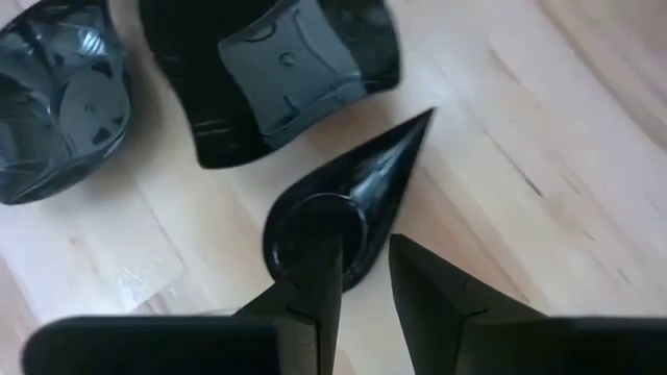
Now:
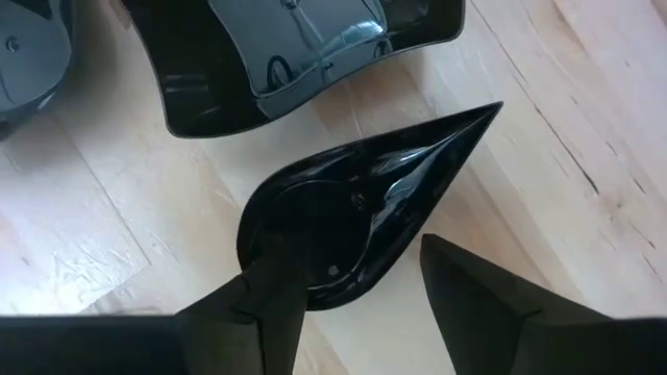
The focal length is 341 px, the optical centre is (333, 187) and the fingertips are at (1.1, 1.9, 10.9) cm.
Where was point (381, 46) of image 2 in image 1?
[357, 91]
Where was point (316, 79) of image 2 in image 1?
[307, 118]
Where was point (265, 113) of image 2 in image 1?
[271, 145]
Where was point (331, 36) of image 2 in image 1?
[320, 86]
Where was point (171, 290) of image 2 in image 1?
[203, 289]
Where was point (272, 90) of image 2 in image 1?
[276, 128]
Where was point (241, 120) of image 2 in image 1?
[253, 152]
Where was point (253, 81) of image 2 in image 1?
[261, 123]
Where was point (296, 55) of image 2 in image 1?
[293, 102]
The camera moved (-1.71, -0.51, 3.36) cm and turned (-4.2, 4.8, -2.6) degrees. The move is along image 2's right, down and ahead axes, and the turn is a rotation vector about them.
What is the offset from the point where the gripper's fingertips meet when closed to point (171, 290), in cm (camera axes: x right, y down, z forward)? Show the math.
In image 1: (203, 289)
Lens distortion: small
Corrected for the turn = (203, 289) rotated by (4.2, -4.8, 2.6) degrees = (168, 259)
Shift in y = 259 - 290 = -31 px
Pixels from centre = 259 - 187 = 72 px
Depth = (focal length * move down - pixels from centre * move ahead) / shift = (341 * (-0.51) - 72 * 3.36) / (-31) = (-173.91 - 241.92) / (-31) = -415.83 / (-31) = 13.4 cm
Right of the camera = (x - centre x) * depth / focal length = (171 - 333) * 13.4 / 341 = -6.4 cm
Down from the camera = (y - centre y) * depth / focal length = (290 - 187) * 13.4 / 341 = 4.0 cm
Offset = (right, down, depth) - fingertips = (-6.4, 4.0, 13.4) - (1.1, 1.9, 10.9) = (-7.5, 2.1, 2.5) cm
Between the fingers? no
